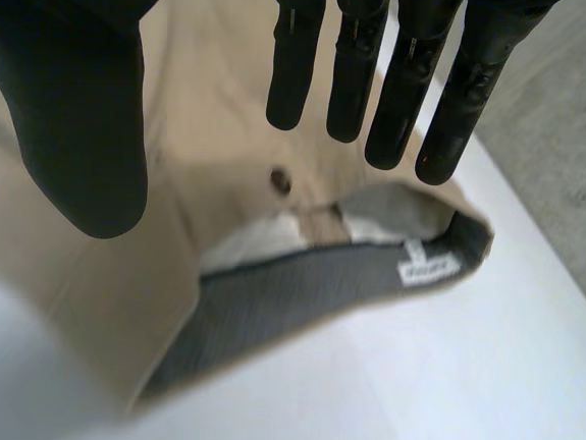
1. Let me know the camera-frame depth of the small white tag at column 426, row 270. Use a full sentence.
The camera sees the small white tag at column 426, row 270 at a depth of 32.1 cm.
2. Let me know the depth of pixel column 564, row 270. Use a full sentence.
The camera sees pixel column 564, row 270 at a depth of 59.6 cm.
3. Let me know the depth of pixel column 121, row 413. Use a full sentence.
The camera sees pixel column 121, row 413 at a depth of 15.6 cm.
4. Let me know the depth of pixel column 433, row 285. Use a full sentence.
The camera sees pixel column 433, row 285 at a depth of 32.3 cm.
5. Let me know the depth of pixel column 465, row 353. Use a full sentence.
The camera sees pixel column 465, row 353 at a depth of 31.1 cm.
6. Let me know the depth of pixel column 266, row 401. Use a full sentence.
The camera sees pixel column 266, row 401 at a depth of 19.1 cm.
